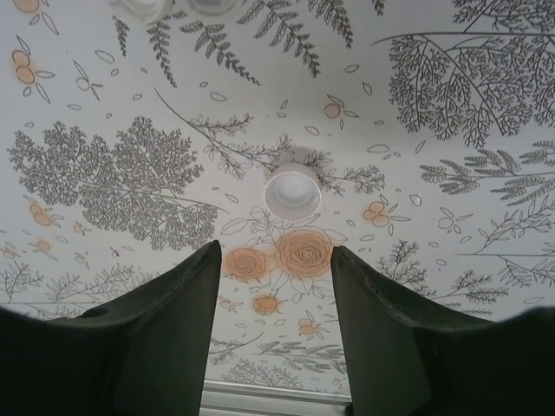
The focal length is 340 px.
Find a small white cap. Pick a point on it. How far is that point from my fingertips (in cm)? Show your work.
Where the fingertips would meet: at (275, 250), depth ≈ 14.9 cm
Small white cap: at (291, 192), depth ≈ 19.0 cm
Forward = object depth - fingertip depth = 19.0 - 14.9 = 4.1 cm
Right of the fingertips ≈ 0.9 cm
Down from the fingertips ≈ -2.7 cm
Straight-line distance = √(forward² + right² + down²) = √(4.1² + 0.9² + (-2.7)²) = 5.0 cm
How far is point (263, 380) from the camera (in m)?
0.296
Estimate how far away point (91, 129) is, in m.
0.191
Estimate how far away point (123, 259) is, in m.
0.240
